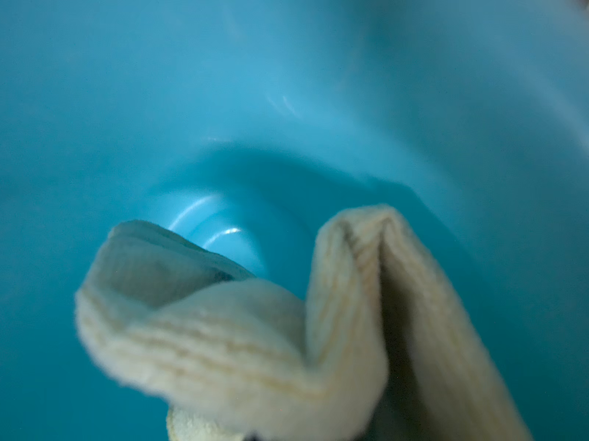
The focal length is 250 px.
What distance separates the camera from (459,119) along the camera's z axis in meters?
0.05

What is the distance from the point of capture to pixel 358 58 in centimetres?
5.4

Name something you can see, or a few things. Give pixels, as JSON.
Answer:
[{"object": "pale yellow cloth", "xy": [247, 336]}]

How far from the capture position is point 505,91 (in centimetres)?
4.8

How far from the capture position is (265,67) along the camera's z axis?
0.202 feet

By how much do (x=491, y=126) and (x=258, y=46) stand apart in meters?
0.05

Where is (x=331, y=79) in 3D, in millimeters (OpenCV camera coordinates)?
(9, -31, 59)

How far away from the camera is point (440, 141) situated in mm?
55

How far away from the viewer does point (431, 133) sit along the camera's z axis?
56 millimetres

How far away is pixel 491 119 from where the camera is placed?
0.05 m

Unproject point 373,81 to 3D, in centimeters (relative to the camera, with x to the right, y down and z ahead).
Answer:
(1.8, -3.0, 5.6)

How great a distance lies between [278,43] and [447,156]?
0.150 feet

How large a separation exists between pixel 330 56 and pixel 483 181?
0.04 m

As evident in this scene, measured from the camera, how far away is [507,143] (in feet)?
0.16
